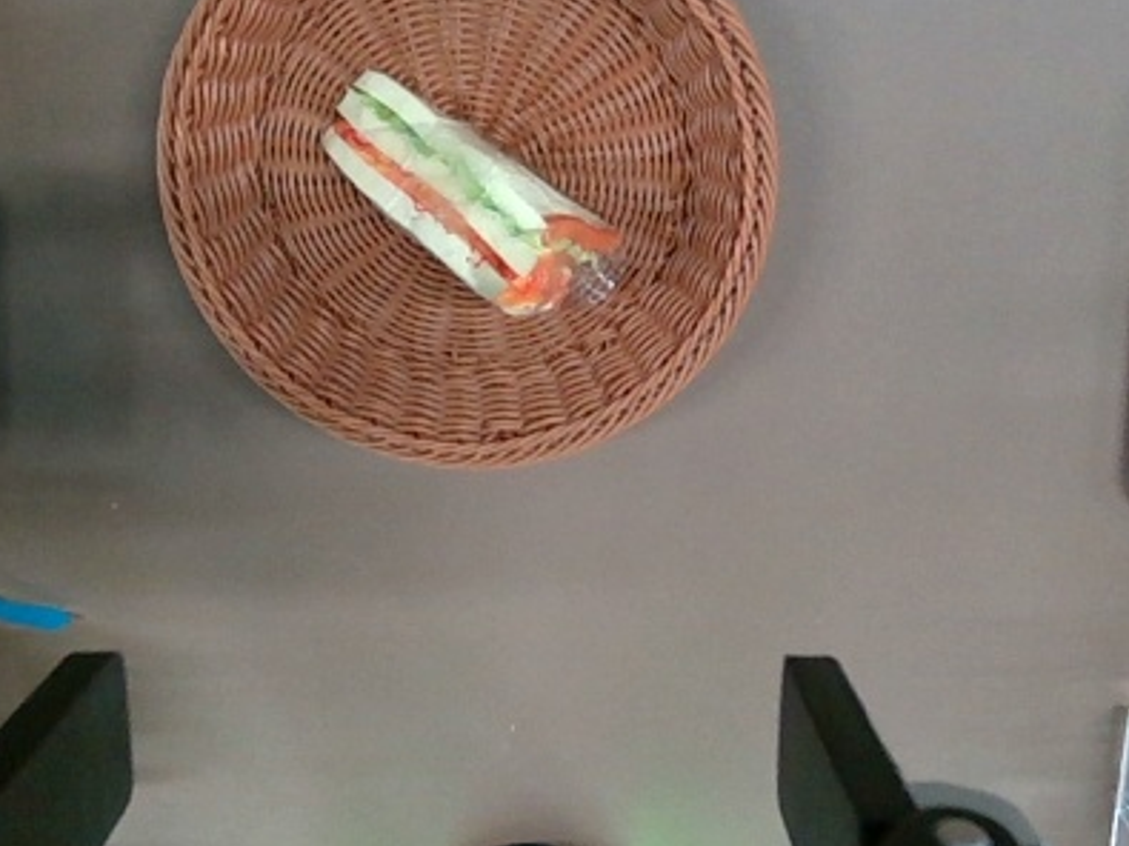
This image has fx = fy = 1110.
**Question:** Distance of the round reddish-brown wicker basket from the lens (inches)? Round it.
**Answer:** roughly 21 inches

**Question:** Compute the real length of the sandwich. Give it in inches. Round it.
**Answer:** roughly 6 inches

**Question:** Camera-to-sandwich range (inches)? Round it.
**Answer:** roughly 19 inches

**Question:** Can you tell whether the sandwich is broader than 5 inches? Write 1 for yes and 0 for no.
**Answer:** 0

